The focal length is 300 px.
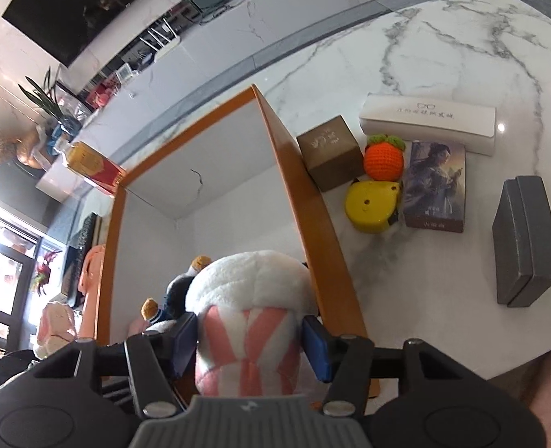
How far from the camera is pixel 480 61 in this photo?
0.308m

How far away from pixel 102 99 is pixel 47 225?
1.336 metres

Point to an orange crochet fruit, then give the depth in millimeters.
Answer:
[384,160], 274 millimeters

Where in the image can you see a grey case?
[527, 240]

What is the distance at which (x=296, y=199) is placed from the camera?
0.201 metres

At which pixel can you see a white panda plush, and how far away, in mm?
(252, 284), 129 mm

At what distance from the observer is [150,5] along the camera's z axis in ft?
4.604

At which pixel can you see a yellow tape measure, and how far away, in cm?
(372, 205), 27.6 cm

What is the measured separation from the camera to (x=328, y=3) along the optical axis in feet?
4.444

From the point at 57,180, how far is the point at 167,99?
4.036 feet

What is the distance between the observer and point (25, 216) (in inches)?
79.64

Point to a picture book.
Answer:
[435,187]

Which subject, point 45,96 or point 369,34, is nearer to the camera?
point 369,34

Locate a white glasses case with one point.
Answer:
[427,124]

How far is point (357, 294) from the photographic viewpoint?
0.863 ft

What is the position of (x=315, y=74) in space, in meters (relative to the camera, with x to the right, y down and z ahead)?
(0.069, -0.246, 0.460)

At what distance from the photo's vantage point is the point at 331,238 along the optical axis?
26.4 cm

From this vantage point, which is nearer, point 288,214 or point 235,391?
point 235,391

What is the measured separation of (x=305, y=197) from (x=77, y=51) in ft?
6.786

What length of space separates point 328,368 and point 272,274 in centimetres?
5.5

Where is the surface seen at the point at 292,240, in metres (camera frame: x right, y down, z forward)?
(0.018, 0.017, 0.323)

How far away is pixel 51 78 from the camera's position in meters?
1.552

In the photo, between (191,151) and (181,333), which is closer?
(181,333)
